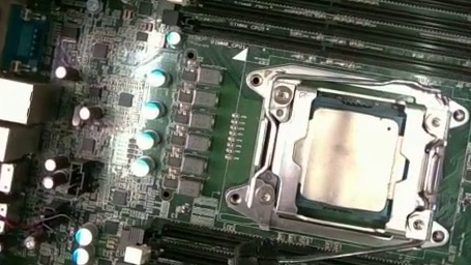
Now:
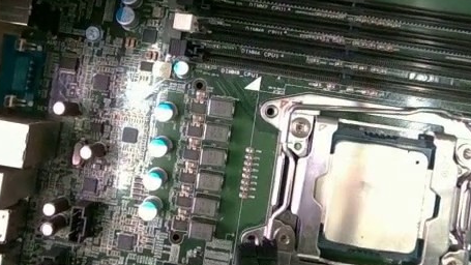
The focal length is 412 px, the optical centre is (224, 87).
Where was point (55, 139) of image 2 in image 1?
[57, 101]
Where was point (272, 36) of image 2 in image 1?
[259, 11]
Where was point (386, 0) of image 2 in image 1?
out of view
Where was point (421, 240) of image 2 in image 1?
[391, 200]
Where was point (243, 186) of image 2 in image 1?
[229, 149]
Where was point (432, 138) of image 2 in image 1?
[403, 107]
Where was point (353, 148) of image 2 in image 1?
[330, 115]
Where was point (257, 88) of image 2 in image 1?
[243, 58]
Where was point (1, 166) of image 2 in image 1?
[8, 121]
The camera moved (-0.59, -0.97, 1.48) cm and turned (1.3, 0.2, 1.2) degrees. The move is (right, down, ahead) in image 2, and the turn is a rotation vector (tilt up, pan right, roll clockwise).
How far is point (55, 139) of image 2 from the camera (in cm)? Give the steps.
In image 1: (57, 101)
Lens distortion: small
Corrected for the turn = (57, 101) rotated by (-1.3, -0.2, -1.2) degrees = (56, 114)
Parallax in y = 114 - 139 = -25 px
Pixels from centre = 114 - 87 = 27 px
Depth = (focal length × move down - pixels from centre × move ahead) / parallax = (412 × (-0.97) - 27 × 1.48) / (-25) = (-399.64 - 39.96) / (-25) = -439.6 / (-25) = 17.6 cm
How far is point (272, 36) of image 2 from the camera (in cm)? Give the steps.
In image 1: (259, 11)
Lens distortion: small
Corrected for the turn = (259, 11) rotated by (-1.3, -0.2, -1.2) degrees = (256, 20)
Parallax in x = 256 - 272 = -16 px
Pixels from centre = 256 - 224 = 32 px
Depth = (focal length × move right - pixels from centre × move ahead) / parallax = (412 × (-0.59) - 32 × 1.48) / (-16) = (-243.08 - 47.36) / (-16) = -290.44 / (-16) = 18.2 cm
